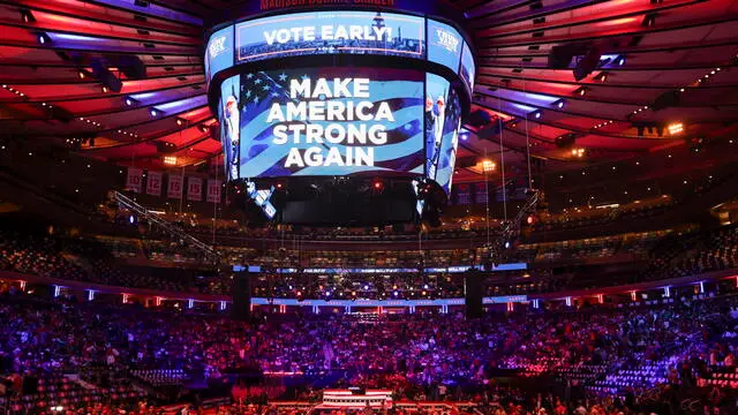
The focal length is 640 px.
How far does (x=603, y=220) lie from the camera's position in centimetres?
4606

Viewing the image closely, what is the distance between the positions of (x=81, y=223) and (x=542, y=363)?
3036cm

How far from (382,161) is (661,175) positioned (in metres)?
30.4

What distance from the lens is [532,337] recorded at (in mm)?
42281

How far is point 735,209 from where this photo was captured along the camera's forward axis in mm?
40500

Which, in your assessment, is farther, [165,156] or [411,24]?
[165,156]

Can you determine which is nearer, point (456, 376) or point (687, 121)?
point (687, 121)

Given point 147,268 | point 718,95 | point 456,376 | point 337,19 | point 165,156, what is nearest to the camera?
point 337,19

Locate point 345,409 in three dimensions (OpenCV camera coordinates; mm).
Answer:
(-1035, 8859, 28016)

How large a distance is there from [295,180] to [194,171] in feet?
80.5

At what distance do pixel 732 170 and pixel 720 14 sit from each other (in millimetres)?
23641

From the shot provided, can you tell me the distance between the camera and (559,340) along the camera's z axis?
39719 millimetres

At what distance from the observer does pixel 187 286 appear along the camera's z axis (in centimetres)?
4806

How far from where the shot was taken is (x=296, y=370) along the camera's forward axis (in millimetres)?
39750

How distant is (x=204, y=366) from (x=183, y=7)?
83.7 ft

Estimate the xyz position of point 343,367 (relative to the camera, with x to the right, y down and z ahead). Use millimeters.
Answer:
(-1646, 10130, 40594)

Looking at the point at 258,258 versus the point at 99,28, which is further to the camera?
the point at 258,258

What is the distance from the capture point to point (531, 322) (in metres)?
45.2

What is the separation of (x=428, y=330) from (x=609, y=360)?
623 inches

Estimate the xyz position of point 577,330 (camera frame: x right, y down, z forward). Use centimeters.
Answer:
(1333, 787, 4100)

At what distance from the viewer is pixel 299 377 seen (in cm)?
3781

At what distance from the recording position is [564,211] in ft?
156

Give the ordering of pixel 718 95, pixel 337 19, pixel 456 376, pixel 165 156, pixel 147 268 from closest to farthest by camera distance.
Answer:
pixel 337 19 → pixel 718 95 → pixel 165 156 → pixel 456 376 → pixel 147 268
